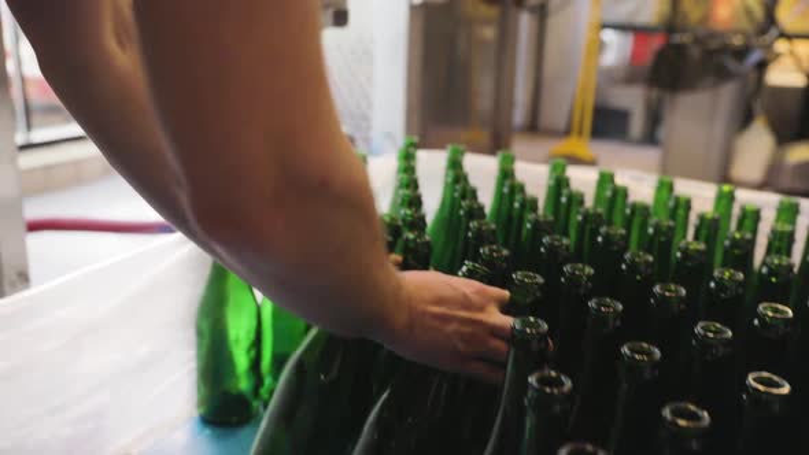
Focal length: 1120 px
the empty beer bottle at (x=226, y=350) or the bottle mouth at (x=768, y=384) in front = the bottle mouth
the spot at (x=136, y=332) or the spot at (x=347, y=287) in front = the spot at (x=347, y=287)
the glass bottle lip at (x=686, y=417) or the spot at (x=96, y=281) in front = the glass bottle lip at (x=686, y=417)
